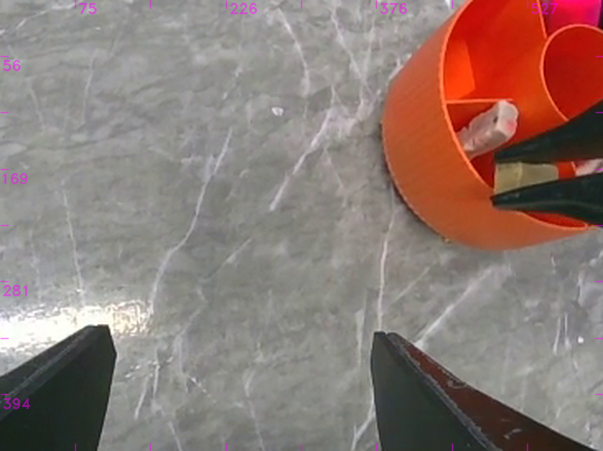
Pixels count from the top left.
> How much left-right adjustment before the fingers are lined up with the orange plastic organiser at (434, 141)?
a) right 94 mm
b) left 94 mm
a
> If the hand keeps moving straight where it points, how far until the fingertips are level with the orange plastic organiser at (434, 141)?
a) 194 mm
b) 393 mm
a
